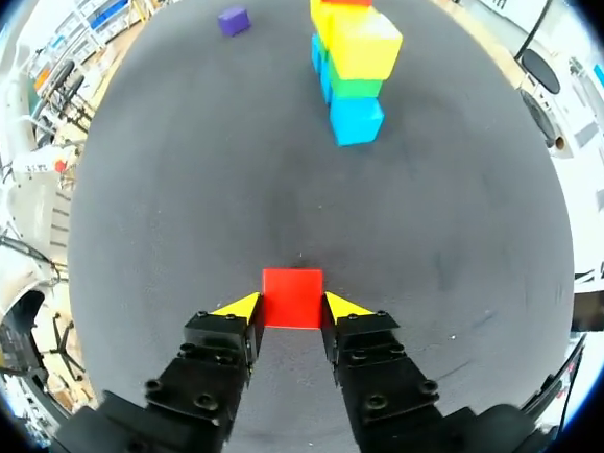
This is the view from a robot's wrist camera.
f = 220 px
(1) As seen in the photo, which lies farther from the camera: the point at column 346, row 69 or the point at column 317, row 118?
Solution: the point at column 317, row 118
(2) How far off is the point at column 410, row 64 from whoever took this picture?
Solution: 6.8 in
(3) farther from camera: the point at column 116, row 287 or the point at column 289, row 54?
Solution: the point at column 289, row 54
